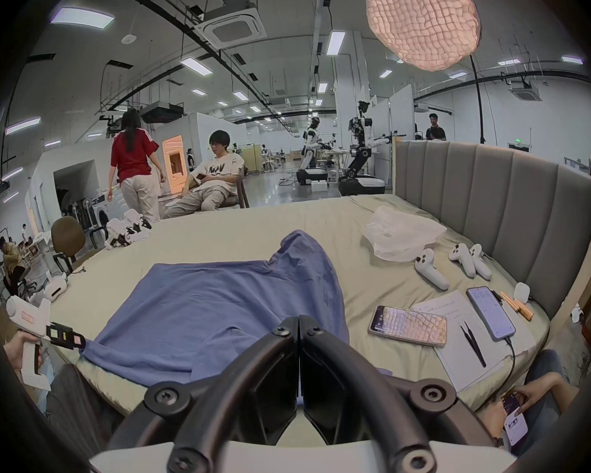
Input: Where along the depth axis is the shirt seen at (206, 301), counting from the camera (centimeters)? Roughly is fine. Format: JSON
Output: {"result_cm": 42}
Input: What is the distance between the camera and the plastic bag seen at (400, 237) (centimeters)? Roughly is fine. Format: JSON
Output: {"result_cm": 51}
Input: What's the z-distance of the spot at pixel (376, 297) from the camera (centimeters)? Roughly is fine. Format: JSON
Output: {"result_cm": 38}
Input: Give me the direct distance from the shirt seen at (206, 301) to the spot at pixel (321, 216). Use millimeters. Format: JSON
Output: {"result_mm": 624}
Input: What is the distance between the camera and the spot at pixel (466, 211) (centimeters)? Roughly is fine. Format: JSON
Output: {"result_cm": 51}
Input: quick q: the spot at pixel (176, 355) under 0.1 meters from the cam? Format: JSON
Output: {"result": false}
